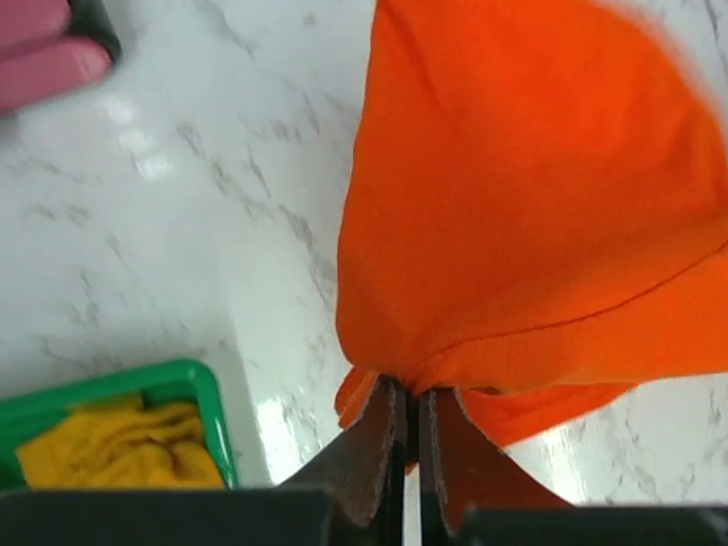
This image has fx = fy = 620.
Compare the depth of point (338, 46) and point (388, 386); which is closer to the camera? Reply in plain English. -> It looks like point (388, 386) is nearer.
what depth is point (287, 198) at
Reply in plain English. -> I'd estimate 16.3 inches.
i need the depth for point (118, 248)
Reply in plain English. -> The camera is 16.0 inches from point (118, 248).
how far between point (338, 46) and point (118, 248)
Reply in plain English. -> Around 7.8 inches, point to point.
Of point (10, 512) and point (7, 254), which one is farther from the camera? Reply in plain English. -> Point (7, 254) is further away.
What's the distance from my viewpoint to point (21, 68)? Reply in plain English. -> That's 14.4 inches.
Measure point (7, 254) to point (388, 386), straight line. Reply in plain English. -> About 14.2 inches apart.
